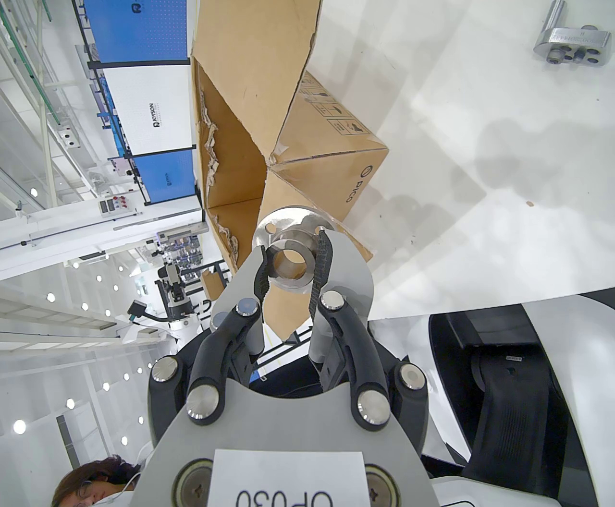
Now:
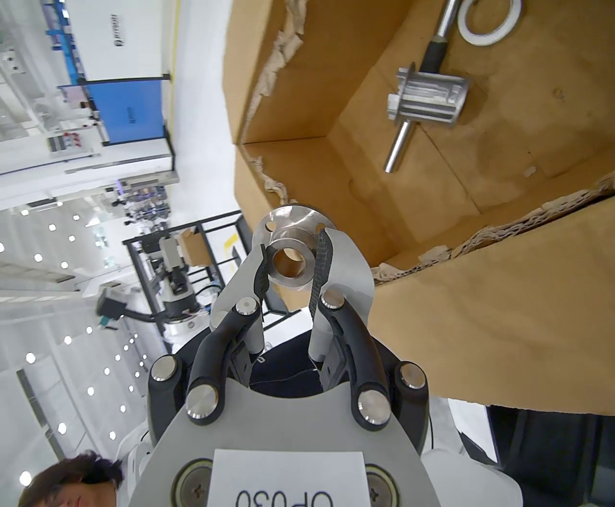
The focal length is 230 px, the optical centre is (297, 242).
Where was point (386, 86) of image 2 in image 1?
[284, 167]
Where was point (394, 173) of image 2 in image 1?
hidden
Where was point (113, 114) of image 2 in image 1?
[153, 180]
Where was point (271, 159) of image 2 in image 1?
[228, 214]
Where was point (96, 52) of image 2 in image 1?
[138, 132]
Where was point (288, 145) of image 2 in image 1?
[241, 204]
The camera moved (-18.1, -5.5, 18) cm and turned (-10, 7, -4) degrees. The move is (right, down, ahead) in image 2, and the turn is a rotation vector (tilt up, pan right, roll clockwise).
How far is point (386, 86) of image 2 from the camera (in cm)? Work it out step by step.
Match in image 1: (284, 167)
Lens distortion: too large to triangulate
Estimated depth ≈ 27.0 cm
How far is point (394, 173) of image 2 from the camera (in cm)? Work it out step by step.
Match in image 1: hidden, so can't triangulate
Estimated depth ≈ 30.3 cm
